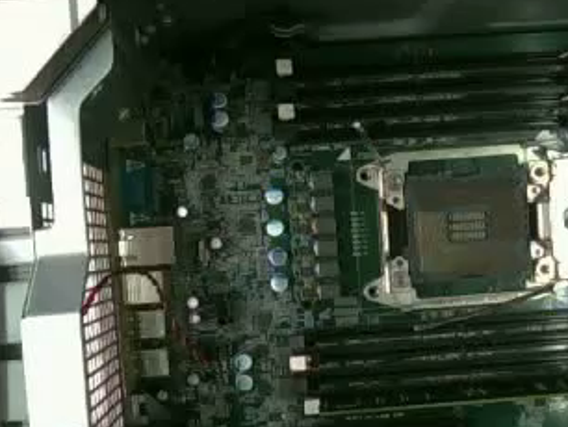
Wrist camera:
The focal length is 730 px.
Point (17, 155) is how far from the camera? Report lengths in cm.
21.9 centimeters.
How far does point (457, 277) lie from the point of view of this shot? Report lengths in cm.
35.1 centimeters.
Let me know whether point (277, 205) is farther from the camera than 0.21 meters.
Yep.
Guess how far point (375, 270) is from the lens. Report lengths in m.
0.351 meters.
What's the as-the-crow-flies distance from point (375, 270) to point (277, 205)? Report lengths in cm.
5.7 centimeters.
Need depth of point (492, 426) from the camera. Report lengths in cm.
35.0 centimeters.
